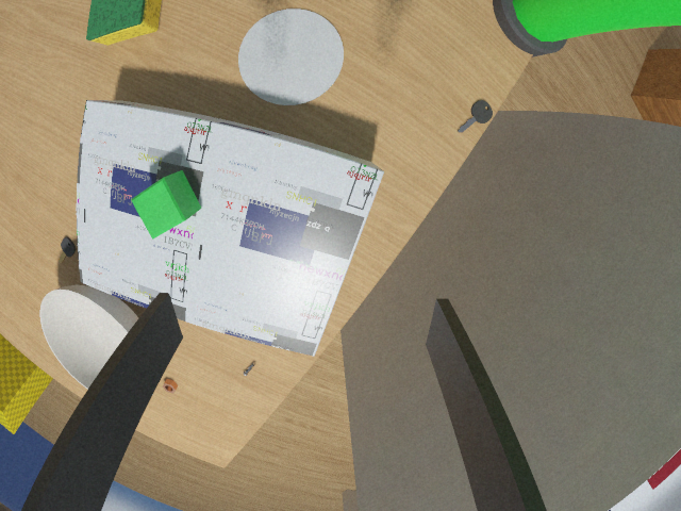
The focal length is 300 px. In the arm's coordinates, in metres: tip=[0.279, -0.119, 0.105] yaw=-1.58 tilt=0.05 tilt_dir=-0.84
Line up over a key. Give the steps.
Key: at (478, 115)
Spot straight below the gripper: (312, 203)
Gap right in the picture ~ 0.153 m
Gap up in the picture ~ 0.077 m
Picture right, in the arm's axes = (cos(yaw), sin(yaw)) = (cos(-1.58), sin(-1.58)) = (-0.009, -1.000)
Picture up, in the arm's axes = (-sin(yaw), cos(yaw)) = (1.000, -0.009)
Move = gap right * picture right + gap up * picture up = 0.153 * (-0.009, -1.000) + 0.077 * (1.000, -0.009) = (0.076, -0.154) m
Target = tip + move = (0.279, -0.119) + (0.076, -0.154) = (0.355, -0.273) m
Distance to move = sqrt(0.076**2 + (-0.154)**2) = 0.172 m
Already lined up (within 0.02 m)? 0.172 >= 0.02, so no
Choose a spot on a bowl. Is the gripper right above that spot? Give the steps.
Bowl: at (84, 328)
Spot straight below the gripper: (312, 203)
Gap right in the picture ~ -0.328 m
Gap up in the picture ~ -0.172 m
Picture right, in the arm's axes = (cos(yaw), sin(yaw)) = (cos(-1.58), sin(-1.58)) = (-0.009, -1.000)
Picture up, in the arm's axes = (-sin(yaw), cos(yaw)) = (1.000, -0.009)
Move = gap right * picture right + gap up * picture up = -0.328 * (-0.009, -1.000) + (-0.172) * (1.000, -0.009) = (-0.169, 0.330) m
Target = tip + move = (0.279, -0.119) + (-0.169, 0.330) = (0.110, 0.211) m
Distance to move = sqrt((-0.169)**2 + 0.330**2) = 0.371 m
Lined up (within 0.02 m)? 0.371 >= 0.02, so no
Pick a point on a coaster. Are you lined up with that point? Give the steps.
Coaster: at (291, 56)
Spot straight below the gripper: (312, 203)
Gap right in the picture ~ -0.021 m
Gap up in the picture ~ 0.119 m
Picture right, in the arm's axes = (cos(yaw), sin(yaw)) = (cos(-1.58), sin(-1.58)) = (-0.009, -1.000)
Picture up, in the arm's axes = (-sin(yaw), cos(yaw)) = (1.000, -0.009)
Move = gap right * picture right + gap up * picture up = -0.021 * (-0.009, -1.000) + 0.119 * (1.000, -0.009) = (0.119, 0.020) m
Target = tip + move = (0.279, -0.119) + (0.119, 0.020) = (0.398, -0.099) m
Distance to move = sqrt(0.119**2 + 0.020**2) = 0.121 m
Lined up (within 0.02 m)? 0.121 >= 0.02, so no
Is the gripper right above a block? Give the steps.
Block: at (166, 203)
Spot straight below the gripper: (312, 203)
Gap right in the picture ~ -0.097 m
Gap up in the picture ~ 0.010 m
Picture right, in the arm's axes = (cos(yaw), sin(yaw)) = (cos(-1.58), sin(-1.58)) = (-0.009, -1.000)
Picture up, in the arm's axes = (-sin(yaw), cos(yaw)) = (1.000, -0.009)
Move = gap right * picture right + gap up * picture up = -0.097 * (-0.009, -1.000) + 0.010 * (1.000, -0.009) = (0.011, 0.097) m
Target = tip + move = (0.279, -0.119) + (0.011, 0.097) = (0.290, -0.022) m
Distance to move = sqrt(0.011**2 + 0.097**2) = 0.098 m
Lined up (within 0.02 m)? 0.098 >= 0.02, so no
